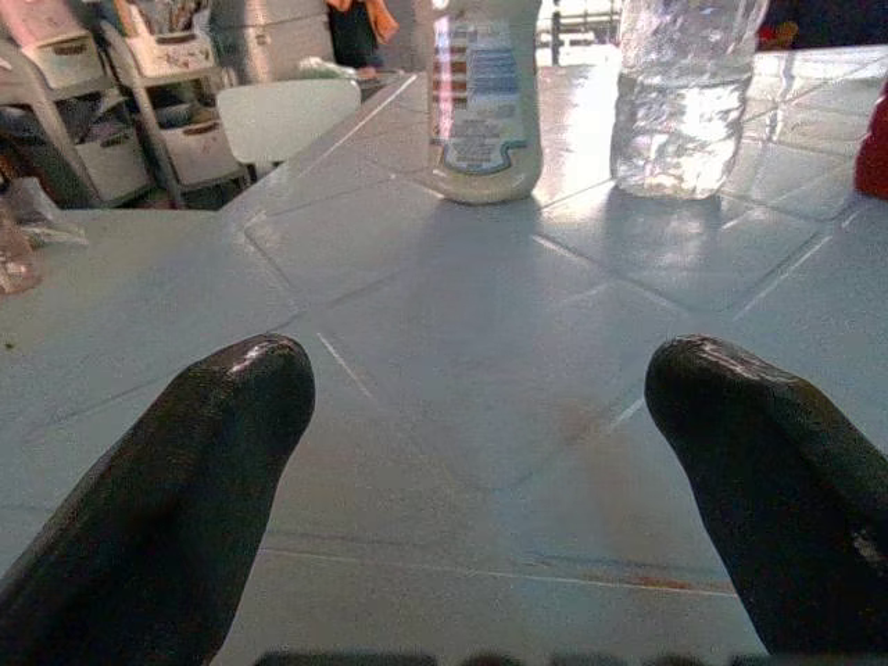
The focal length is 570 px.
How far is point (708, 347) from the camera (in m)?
0.09
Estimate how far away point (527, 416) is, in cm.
15.7
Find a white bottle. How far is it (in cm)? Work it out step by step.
Pixel: (486, 153)
Opposite edges: (428, 102), (537, 101)
Apparent size = √((537 − 428)² + (102 − 101)²) = 109 px
Actual size ≈ 5.4 cm
Distance = focal length × actual size ÷ apparent size = 570 × 5.4 ÷ 109 = 28.2 cm
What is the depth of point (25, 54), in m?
1.24
